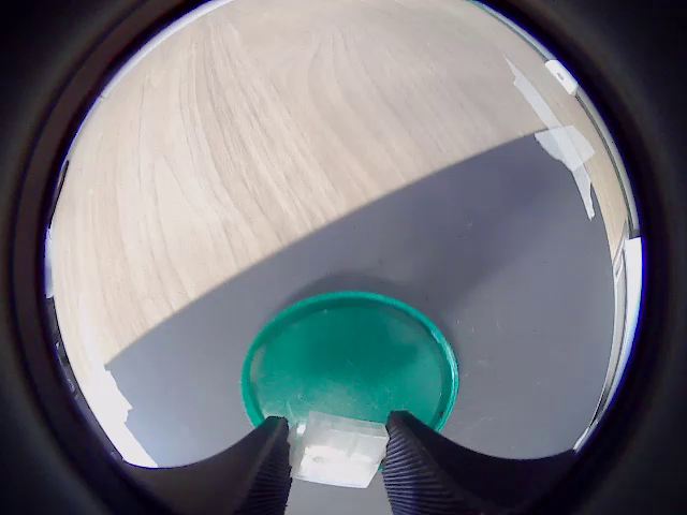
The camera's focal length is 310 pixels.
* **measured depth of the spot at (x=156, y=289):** 11 cm.
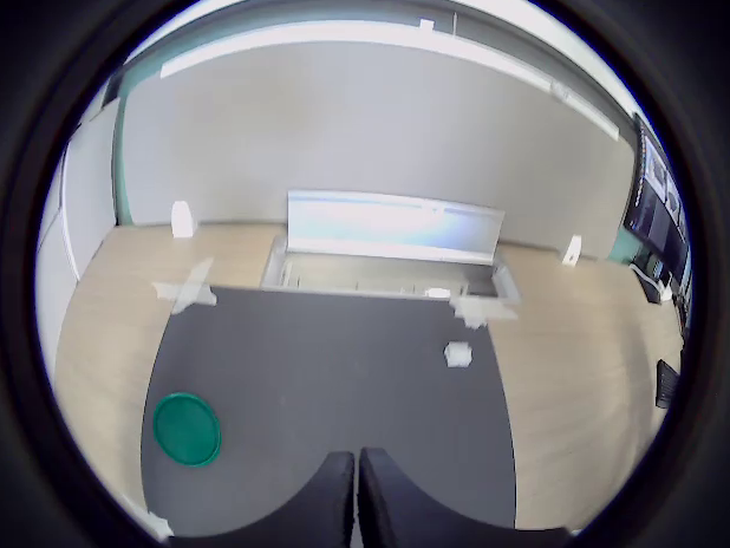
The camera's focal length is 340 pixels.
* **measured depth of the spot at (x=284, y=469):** 24 cm.
